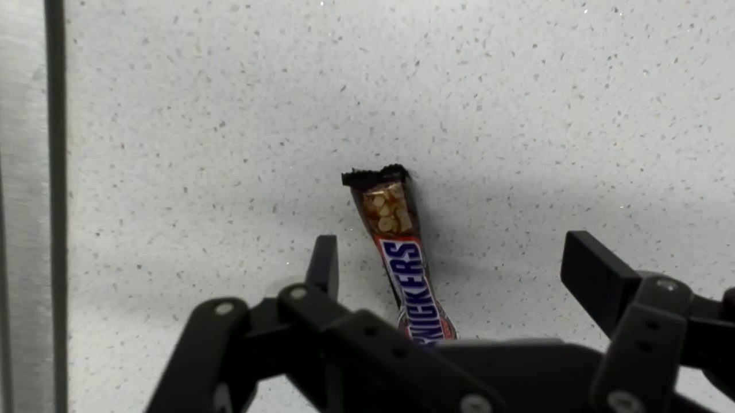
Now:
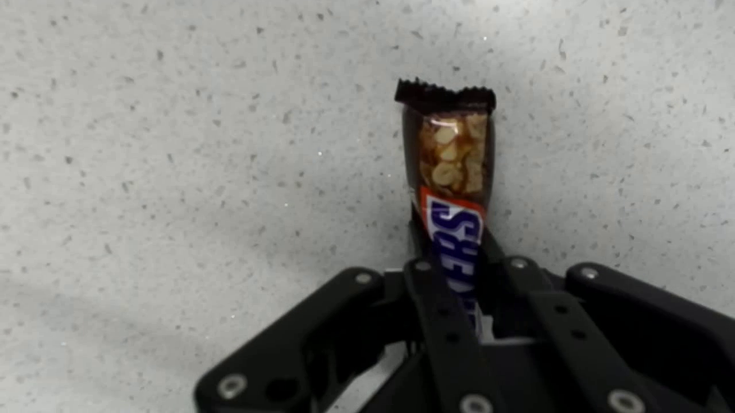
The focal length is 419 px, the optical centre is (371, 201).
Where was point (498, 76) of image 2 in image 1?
[405, 152]
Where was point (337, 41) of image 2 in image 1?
[296, 155]
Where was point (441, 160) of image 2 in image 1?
[381, 216]
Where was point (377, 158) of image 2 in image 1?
[340, 220]
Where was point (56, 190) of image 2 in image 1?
[135, 286]
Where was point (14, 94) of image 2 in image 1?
[98, 233]
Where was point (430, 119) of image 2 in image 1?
[367, 193]
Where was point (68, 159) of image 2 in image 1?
[139, 265]
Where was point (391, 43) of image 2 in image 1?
[331, 149]
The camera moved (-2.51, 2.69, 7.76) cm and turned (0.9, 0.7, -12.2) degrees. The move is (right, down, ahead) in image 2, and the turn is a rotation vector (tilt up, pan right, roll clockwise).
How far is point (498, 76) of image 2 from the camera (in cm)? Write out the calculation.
Match in image 1: (405, 152)
Lens distortion: small
With the camera's turn undone = (405, 152) rotated by (-0.9, -0.7, 12.2) degrees = (409, 166)
Parallax in y = 166 - 76 = 90 px
Pixels from centre = 166 - 201 = -35 px
Depth = (focal length * move down - pixels from centre * move ahead) / parallax = (419 * 2.69 - (-35) * 7.76) / 90 = (1127.11 - (-271.6)) / 90 = 1398.71 / 90 = 15.5 cm
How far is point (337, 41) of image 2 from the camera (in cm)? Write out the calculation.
Match in image 1: (296, 155)
Lens distortion: small
With the camera's turn undone = (296, 155) rotated by (-0.9, -0.7, 12.2) degrees = (302, 146)
Parallax in y = 146 - 41 = 105 px
Pixels from centre = 146 - 201 = -55 px
Depth = (focal length * move down - pixels from centre * move ahead) / parallax = (419 * 2.69 - (-55) * 7.76) / 105 = (1127.11 - (-426.8)) / 105 = 1553.91 / 105 = 14.8 cm
